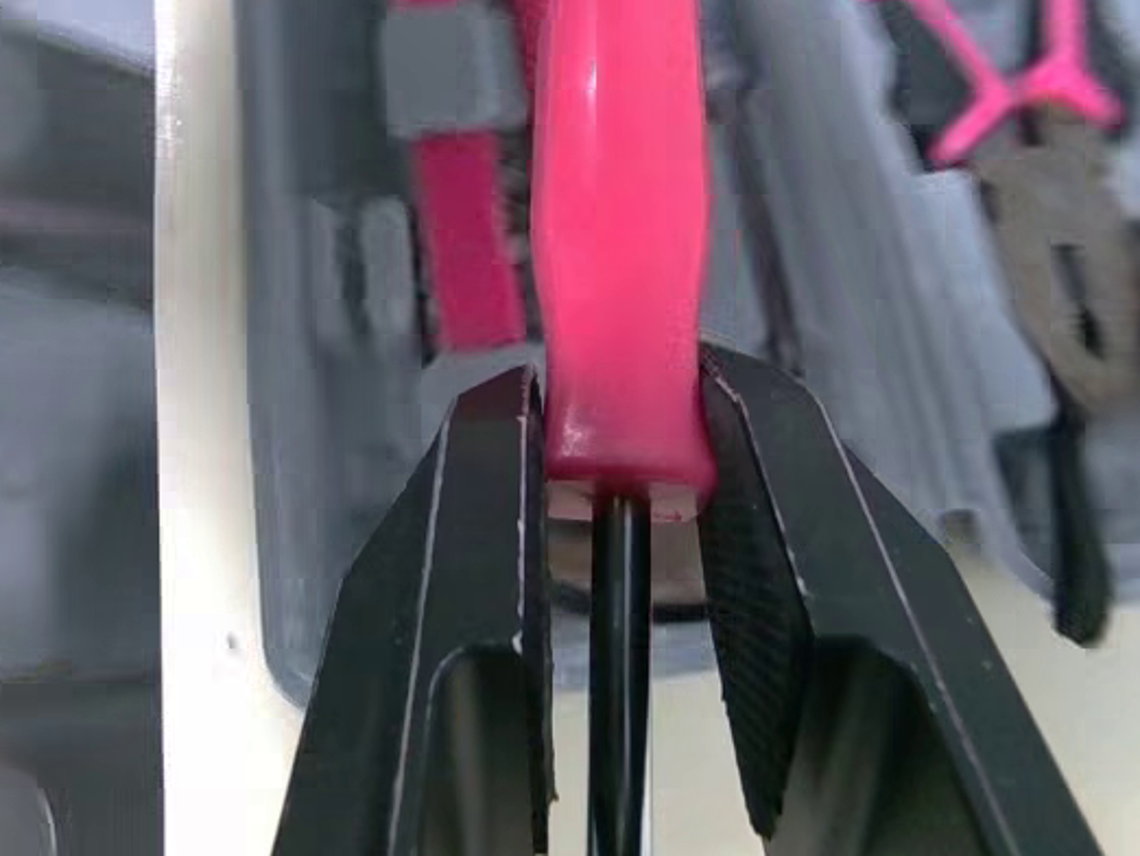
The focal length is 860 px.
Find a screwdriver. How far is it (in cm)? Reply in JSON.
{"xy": [621, 175], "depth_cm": 9.4}
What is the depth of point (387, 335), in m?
0.171
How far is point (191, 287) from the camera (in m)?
0.184
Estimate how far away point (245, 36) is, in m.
0.181
